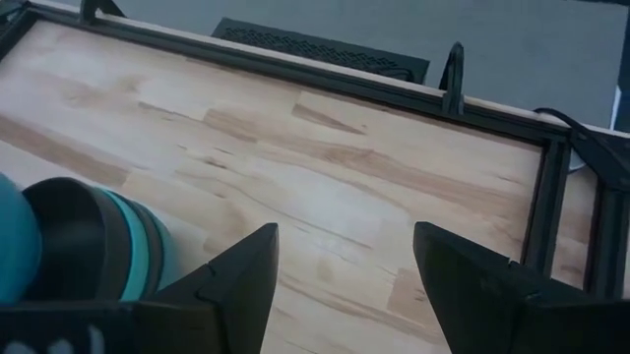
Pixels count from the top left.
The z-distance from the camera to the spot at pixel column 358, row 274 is 333 millimeters.
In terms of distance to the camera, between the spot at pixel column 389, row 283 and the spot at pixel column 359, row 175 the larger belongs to the spot at pixel column 359, row 175.
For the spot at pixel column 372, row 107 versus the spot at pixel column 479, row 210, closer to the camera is the spot at pixel column 479, row 210.
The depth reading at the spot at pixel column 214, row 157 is 415 millimeters.
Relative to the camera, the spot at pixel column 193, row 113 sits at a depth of 449 millimeters.
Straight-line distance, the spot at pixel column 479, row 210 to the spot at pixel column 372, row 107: 177 millimeters.
